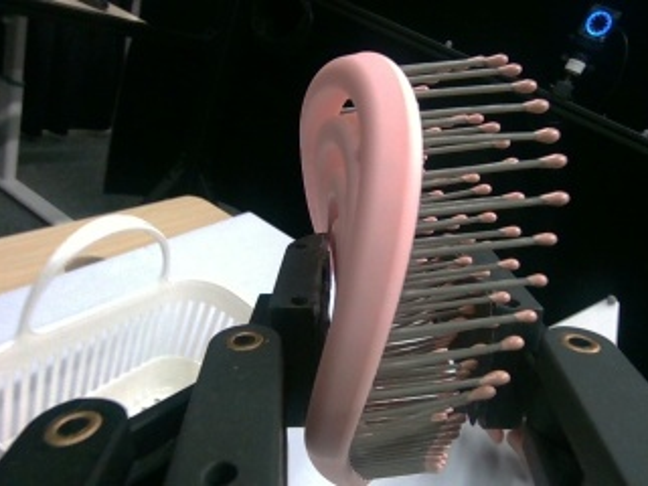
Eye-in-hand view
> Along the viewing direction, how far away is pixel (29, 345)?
About 22.4 cm.
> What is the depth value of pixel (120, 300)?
About 26.7 cm.
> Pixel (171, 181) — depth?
About 167.6 cm.
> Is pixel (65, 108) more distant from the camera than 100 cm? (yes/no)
Yes.
